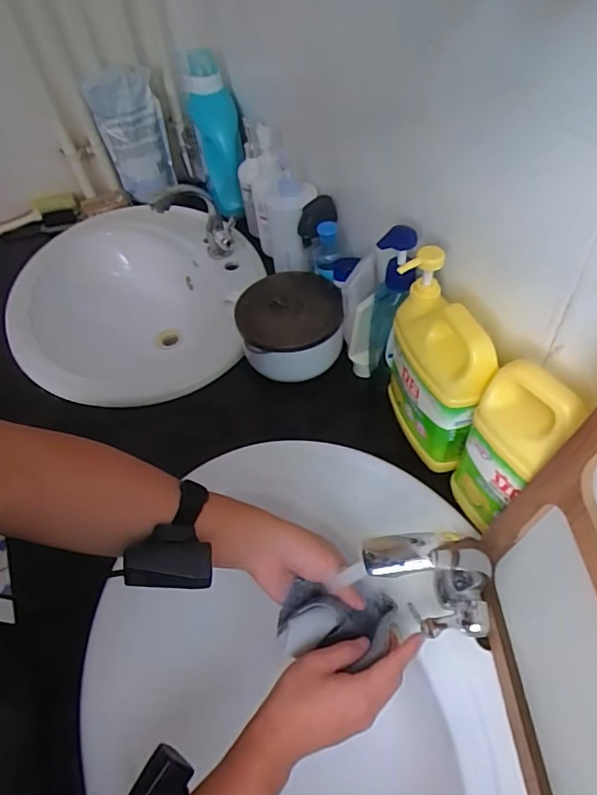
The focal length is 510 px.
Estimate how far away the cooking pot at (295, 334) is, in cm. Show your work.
Endpoints: (288, 271), (288, 383)
Physical size ~ 16.8 cm
Size in pixels = 383 - 271 = 112 px
Depth = focal length * physical size / size in pixels = 510 * 16.8 / 112 = 76.5 cm
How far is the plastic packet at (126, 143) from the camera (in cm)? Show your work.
Endpoints: (109, 67), (157, 195)
Physical size ~ 29.4 cm
Size in pixels = sqrt((157 - 109)**2 + (195 - 67)**2) = 137 px
Depth = focal length * physical size / size in pixels = 510 * 29.4 / 137 = 109.4 cm
